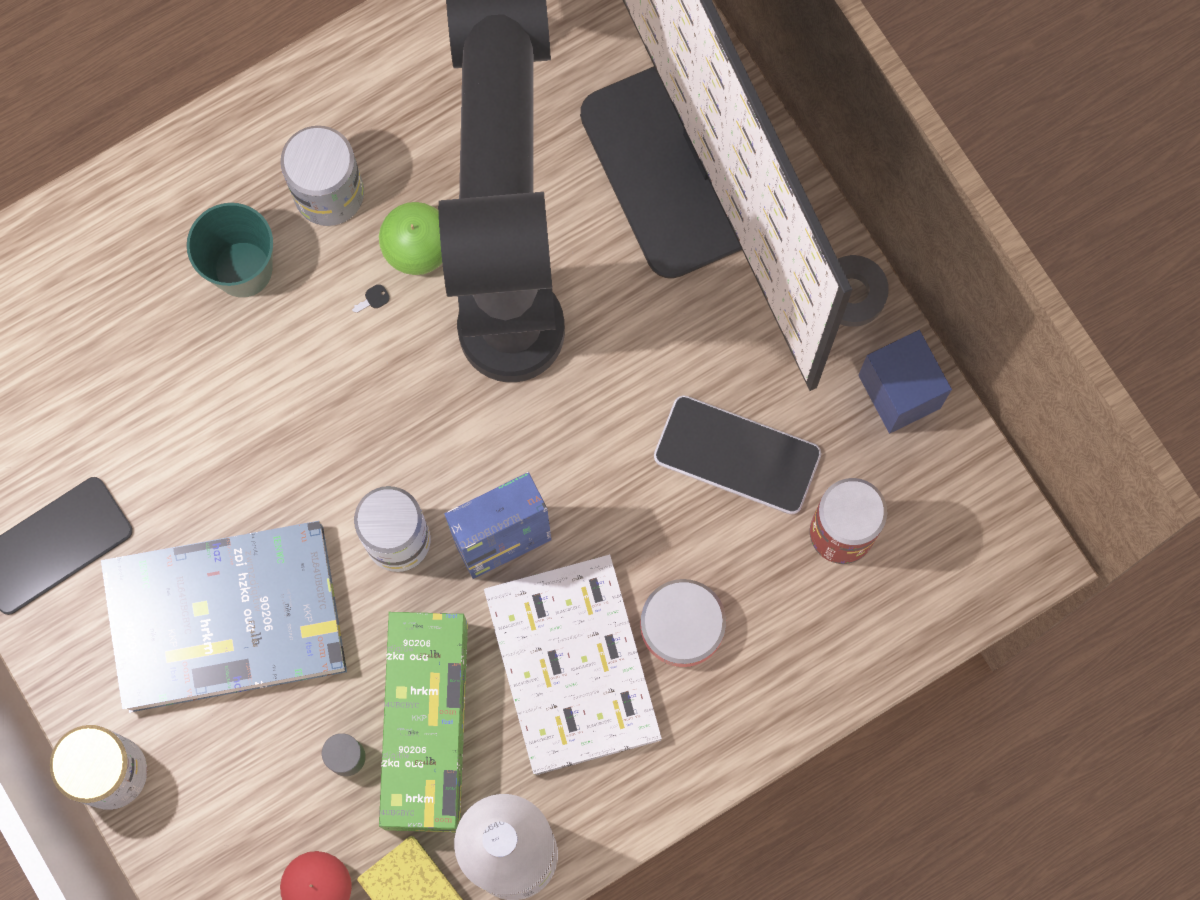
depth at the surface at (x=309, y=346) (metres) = 2.50
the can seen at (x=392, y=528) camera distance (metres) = 2.33
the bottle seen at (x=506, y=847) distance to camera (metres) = 2.08
